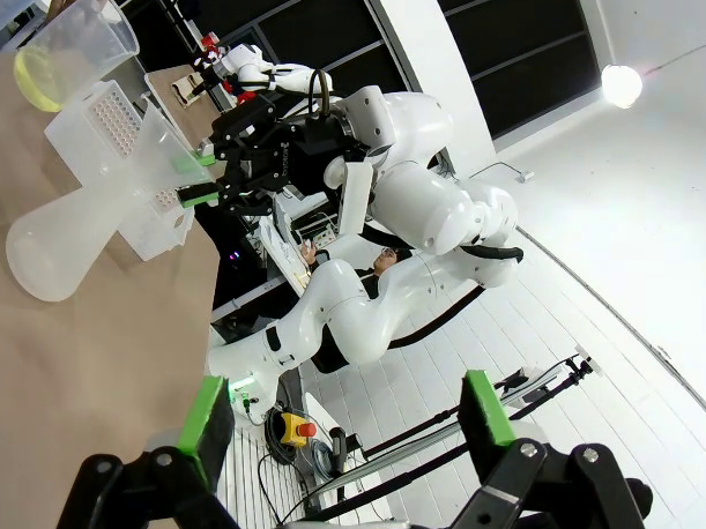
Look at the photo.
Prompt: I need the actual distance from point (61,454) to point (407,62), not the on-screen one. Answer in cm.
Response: 441.6 cm

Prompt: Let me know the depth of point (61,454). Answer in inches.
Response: 10.9 in

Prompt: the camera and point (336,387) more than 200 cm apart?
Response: Yes

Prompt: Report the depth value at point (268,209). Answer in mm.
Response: 457 mm

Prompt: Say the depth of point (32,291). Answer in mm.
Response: 333 mm

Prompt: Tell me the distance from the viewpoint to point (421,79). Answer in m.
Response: 4.057 m

